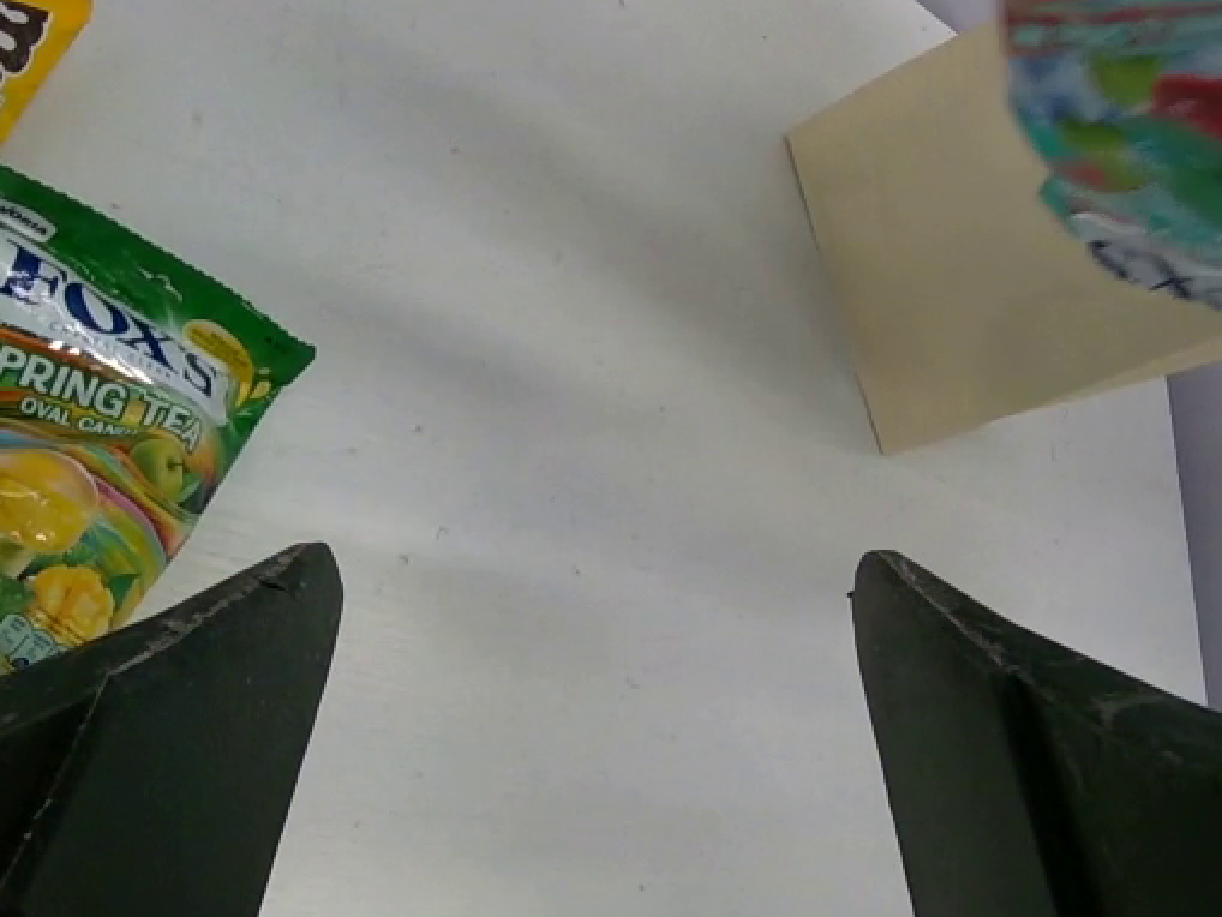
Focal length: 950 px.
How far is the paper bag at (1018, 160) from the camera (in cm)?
47.3
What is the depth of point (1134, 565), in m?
0.71
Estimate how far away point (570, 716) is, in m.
0.41
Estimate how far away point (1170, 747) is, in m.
0.07
